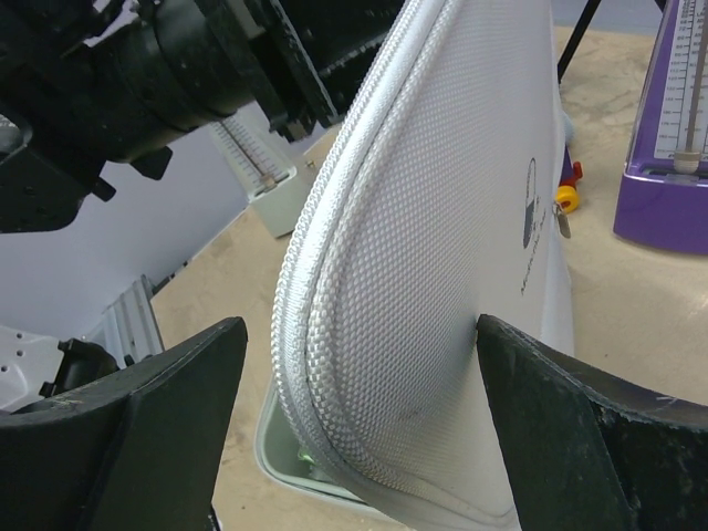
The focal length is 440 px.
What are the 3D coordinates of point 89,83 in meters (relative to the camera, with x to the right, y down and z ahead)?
(-0.128, -0.088, 0.200)

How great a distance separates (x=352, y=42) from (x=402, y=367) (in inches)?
5.75

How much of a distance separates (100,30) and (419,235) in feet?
0.607

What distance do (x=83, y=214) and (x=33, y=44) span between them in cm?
54.5

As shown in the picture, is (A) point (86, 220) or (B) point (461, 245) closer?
(B) point (461, 245)

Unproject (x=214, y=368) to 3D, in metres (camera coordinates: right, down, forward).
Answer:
(-0.040, 0.026, 0.118)

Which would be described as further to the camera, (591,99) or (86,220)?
(86,220)

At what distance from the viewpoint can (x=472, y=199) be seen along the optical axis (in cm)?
13.2

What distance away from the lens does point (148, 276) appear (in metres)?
0.749

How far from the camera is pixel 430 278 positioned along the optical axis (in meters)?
0.118

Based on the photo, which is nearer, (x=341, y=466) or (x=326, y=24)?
(x=341, y=466)

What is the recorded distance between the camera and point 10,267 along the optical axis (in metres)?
0.634

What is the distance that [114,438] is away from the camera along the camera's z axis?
0.234ft

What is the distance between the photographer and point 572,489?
0.080 meters

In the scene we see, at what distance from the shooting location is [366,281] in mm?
101

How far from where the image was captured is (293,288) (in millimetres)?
98

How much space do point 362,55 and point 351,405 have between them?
0.508 ft

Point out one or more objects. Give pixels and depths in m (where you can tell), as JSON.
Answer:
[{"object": "small dark logo", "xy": [532, 220]}, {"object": "purple metronome", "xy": [675, 133], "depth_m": 0.295}]
